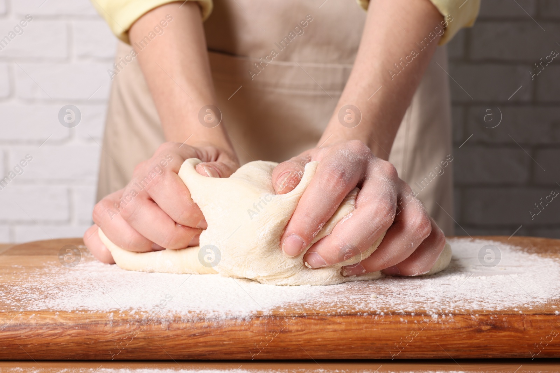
the dough major axis length	0.300 meters
the dough observed depth	0.553 meters
